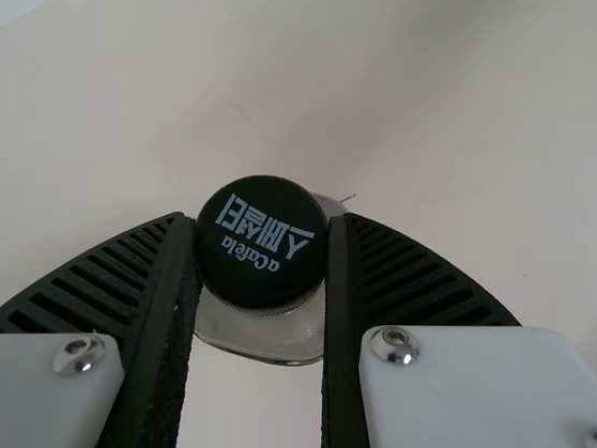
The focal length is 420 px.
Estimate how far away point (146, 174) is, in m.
0.319
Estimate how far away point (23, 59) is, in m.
0.358
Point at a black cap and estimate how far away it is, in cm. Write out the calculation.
Location: (262, 227)
Opposite edges: (261, 175), (261, 309)
Span in the image = 309 − 175 = 134 px
Real span ≈ 3.8 cm
Depth = focal length × real span / span in the image = 420 × 3.8 / 134 = 11.9 cm
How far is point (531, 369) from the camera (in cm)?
6.3
